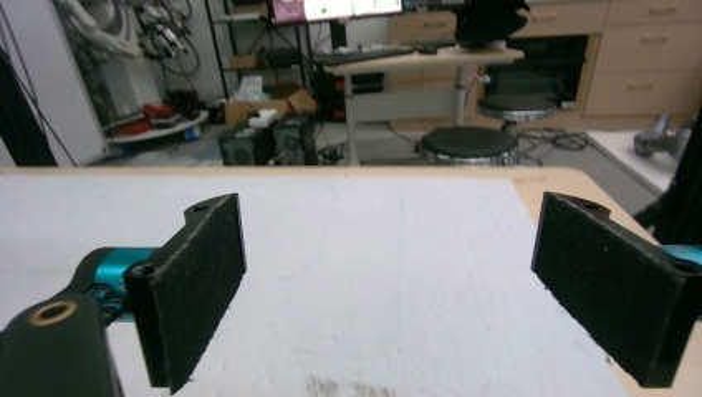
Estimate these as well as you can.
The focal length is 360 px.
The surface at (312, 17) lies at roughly 1.68 m from the camera.
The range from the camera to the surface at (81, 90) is 2.21 m.
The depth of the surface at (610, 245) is 0.08 m.
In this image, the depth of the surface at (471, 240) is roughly 0.32 m.
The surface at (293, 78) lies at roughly 3.26 m from the camera.
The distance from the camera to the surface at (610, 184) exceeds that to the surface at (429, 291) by 1.61 m.
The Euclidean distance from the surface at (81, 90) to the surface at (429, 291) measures 2.70 m.
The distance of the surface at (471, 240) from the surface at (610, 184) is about 2.00 m.
